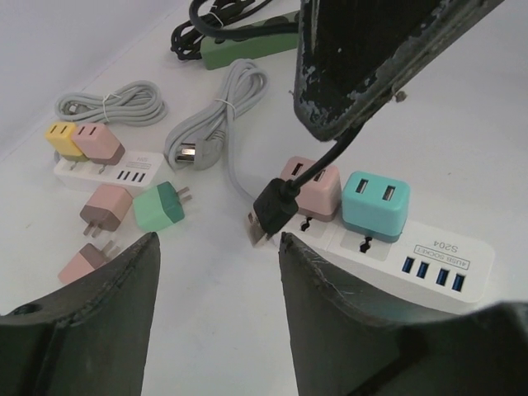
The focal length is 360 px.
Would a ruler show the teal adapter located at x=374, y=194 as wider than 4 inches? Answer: Nope
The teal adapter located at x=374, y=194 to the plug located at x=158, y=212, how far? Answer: Approx. 8.1 inches
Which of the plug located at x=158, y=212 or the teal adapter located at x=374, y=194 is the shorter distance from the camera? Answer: The teal adapter
